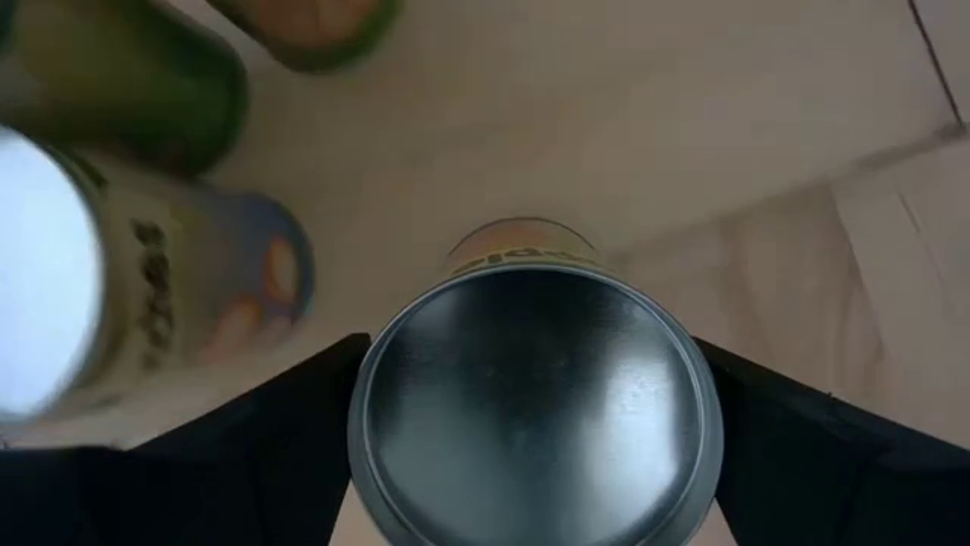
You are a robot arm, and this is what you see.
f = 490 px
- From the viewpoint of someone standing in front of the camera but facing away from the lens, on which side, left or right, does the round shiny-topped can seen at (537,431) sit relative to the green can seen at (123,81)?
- Right
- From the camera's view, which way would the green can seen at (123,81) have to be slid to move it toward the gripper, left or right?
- Right
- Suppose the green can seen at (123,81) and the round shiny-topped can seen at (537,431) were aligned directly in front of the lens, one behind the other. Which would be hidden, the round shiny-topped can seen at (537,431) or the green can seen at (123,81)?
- The green can
